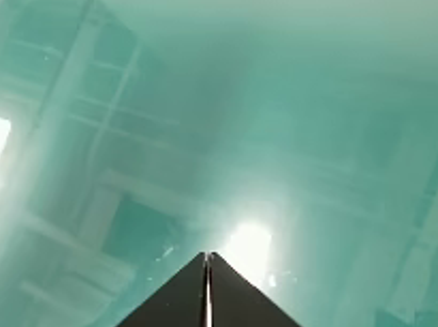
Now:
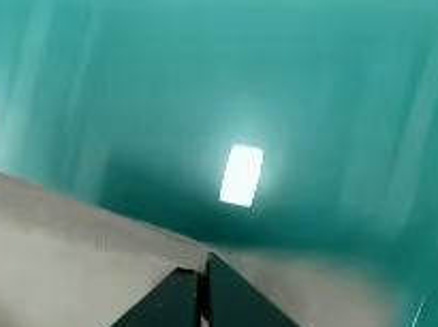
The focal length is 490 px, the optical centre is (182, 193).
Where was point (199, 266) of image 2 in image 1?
on the gripper
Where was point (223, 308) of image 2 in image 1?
on the gripper
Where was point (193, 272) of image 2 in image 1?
on the gripper
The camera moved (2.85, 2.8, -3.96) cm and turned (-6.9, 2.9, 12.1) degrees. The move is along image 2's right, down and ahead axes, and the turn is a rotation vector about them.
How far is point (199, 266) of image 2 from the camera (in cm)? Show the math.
Same point in image 1: it moves with the camera, so can't triangulate
Depth ≈ 15.7 cm
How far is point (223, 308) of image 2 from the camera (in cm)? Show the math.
Same point in image 1: it moves with the camera, so can't triangulate
Depth ≈ 12.3 cm
